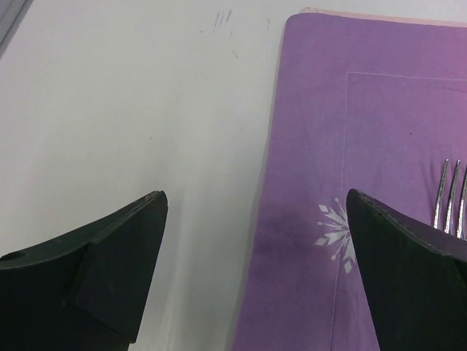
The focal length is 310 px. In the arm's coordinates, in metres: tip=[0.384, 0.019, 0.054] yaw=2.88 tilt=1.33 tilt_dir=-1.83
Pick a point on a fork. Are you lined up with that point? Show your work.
Fork: at (449, 218)
Spot straight below the gripper: (256, 218)
Error right in the picture ≈ 0.110 m
Error up in the picture ≈ -0.001 m
Picture right, in the arm's axes = (cos(yaw), sin(yaw)) = (cos(2.88), sin(2.88)) = (-0.966, 0.259)
Picture up, in the arm's axes = (-sin(yaw), cos(yaw)) = (-0.259, -0.966)
Move = error right · picture right + error up · picture up = 0.110 · (-0.966, 0.259) + (-0.001) · (-0.259, -0.966) = (-0.106, 0.029) m
Goal = tip + move = (0.384, 0.019) + (-0.106, 0.029) = (0.278, 0.048) m
Length of the move = √((-0.106)² + 0.029²) = 0.110 m
Lined up (within 0.02 m)? 0.110 ≥ 0.02, so no
